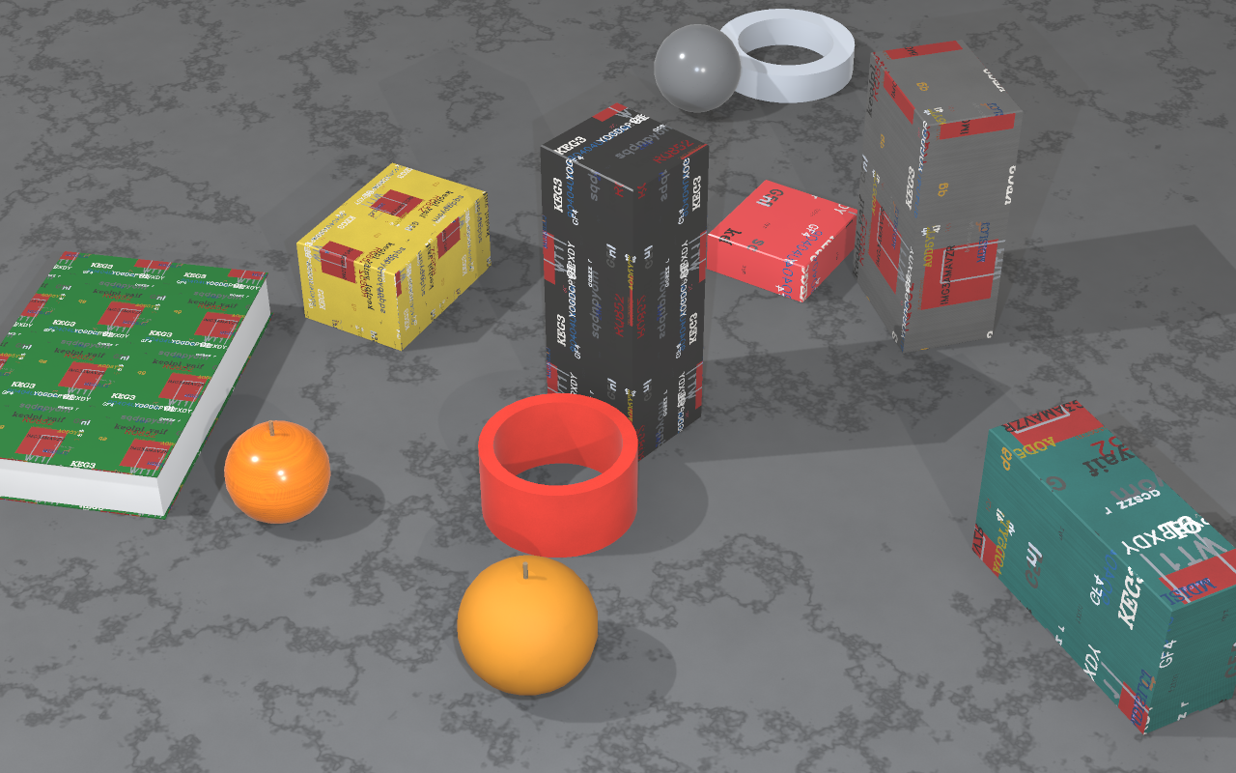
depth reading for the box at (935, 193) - 1.27 meters
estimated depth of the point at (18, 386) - 1.27 meters
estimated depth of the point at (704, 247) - 1.21 meters
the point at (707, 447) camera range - 1.27 meters
